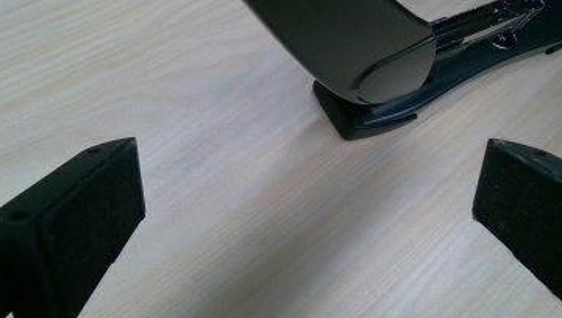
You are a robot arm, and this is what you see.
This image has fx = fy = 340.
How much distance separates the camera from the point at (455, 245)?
The point at (455, 245) sits about 0.184 m away.
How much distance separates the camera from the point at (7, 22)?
The point at (7, 22) sits about 0.209 m away.
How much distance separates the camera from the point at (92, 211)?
The point at (92, 211) sits about 0.072 m away.
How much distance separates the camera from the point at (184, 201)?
The point at (184, 201) sits about 0.179 m away.
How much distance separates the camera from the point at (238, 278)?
The point at (238, 278) sits about 0.167 m away.
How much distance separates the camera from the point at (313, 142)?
The point at (313, 142) sits about 0.199 m away.
